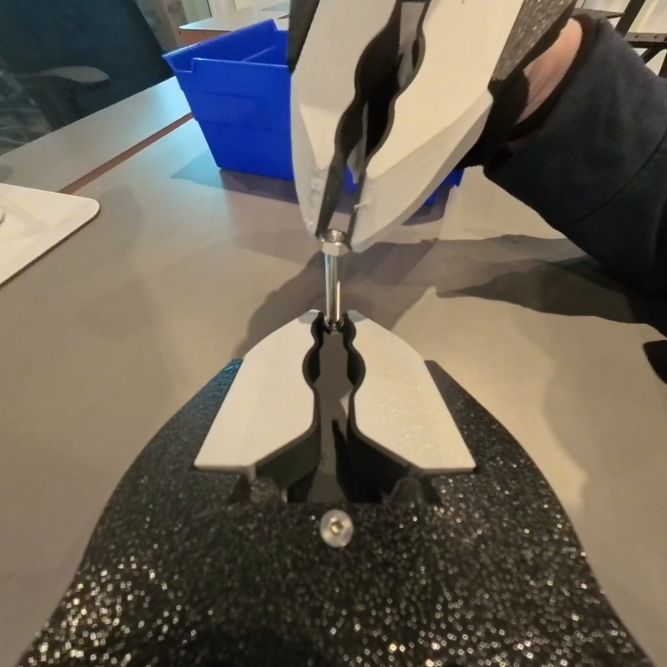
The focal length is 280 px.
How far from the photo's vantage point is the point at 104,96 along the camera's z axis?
714 millimetres

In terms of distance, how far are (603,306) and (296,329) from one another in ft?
0.792

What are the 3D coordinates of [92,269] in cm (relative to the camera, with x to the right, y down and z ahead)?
(-21.1, -5.6, 24.4)

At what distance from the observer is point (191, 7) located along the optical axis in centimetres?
287.2

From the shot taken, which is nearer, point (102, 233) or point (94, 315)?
point (94, 315)

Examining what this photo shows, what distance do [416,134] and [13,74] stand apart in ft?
3.819

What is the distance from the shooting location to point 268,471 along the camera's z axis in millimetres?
65

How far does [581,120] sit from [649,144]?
39mm

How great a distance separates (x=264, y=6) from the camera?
0.729m

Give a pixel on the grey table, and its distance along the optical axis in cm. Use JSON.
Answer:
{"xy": [151, 274], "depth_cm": 24.0}

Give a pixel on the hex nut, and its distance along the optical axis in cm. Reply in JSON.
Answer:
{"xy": [335, 249], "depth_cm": 9.6}

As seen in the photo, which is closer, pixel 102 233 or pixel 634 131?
pixel 634 131

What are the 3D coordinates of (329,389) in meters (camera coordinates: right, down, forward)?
(-0.002, 0.035, 0.177)

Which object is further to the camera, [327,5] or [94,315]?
[94,315]

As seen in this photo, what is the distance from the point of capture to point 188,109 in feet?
1.555

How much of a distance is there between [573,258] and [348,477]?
26.4 centimetres

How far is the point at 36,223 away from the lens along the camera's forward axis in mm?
279

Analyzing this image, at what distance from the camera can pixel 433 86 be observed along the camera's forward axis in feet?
0.271

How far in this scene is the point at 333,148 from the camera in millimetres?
88
